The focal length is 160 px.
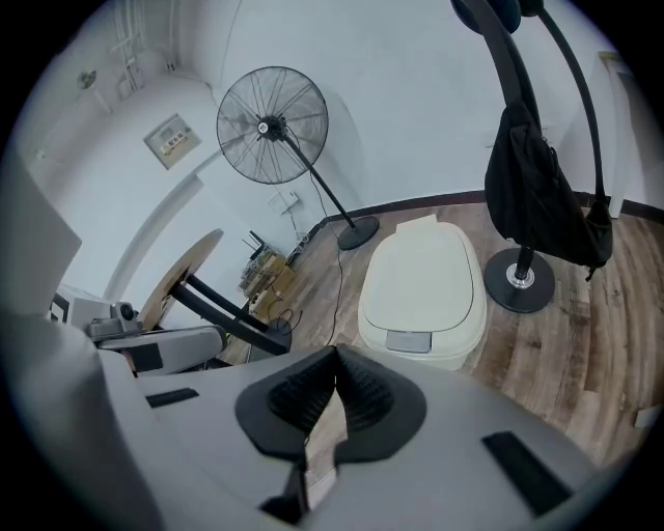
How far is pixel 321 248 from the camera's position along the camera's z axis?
5.581 feet

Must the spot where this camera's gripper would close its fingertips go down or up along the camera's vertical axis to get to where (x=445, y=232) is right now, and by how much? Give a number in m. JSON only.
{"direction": "up", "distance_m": 0.126}

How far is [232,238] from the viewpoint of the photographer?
1628 millimetres

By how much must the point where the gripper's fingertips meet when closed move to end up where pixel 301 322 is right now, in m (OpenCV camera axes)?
(-0.235, 0.338, 0.979)

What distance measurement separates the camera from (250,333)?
0.838m

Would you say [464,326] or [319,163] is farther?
[319,163]

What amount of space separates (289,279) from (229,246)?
32.47 inches

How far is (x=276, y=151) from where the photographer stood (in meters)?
0.952

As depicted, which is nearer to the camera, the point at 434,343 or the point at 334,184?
the point at 434,343

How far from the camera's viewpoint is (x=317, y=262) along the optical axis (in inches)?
60.27

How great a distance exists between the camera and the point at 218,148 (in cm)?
126.5

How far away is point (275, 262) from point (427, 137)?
1705 millimetres

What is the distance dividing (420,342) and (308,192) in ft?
6.714

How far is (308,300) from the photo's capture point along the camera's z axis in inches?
47.70

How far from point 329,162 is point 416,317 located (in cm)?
151.3

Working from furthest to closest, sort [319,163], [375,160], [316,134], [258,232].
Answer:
[258,232]
[319,163]
[375,160]
[316,134]

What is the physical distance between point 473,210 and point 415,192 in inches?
17.06

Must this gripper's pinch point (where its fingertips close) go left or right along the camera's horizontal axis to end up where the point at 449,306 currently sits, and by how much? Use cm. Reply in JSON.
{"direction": "right", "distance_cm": 17.2}

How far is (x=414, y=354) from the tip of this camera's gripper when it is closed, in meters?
0.153

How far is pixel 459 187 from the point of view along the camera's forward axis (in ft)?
2.597

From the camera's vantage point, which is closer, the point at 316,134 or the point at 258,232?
the point at 316,134

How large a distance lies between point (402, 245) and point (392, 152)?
955mm

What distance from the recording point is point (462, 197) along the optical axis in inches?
31.98

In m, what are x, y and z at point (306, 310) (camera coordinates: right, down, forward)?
(-0.211, 0.319, 1.138)

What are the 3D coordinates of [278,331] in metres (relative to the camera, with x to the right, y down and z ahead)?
(-0.449, 0.507, 1.165)

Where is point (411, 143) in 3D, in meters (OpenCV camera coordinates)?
(0.475, -0.774, 0.777)

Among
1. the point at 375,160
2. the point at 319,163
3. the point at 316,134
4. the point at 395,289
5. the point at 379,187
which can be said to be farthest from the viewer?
the point at 319,163
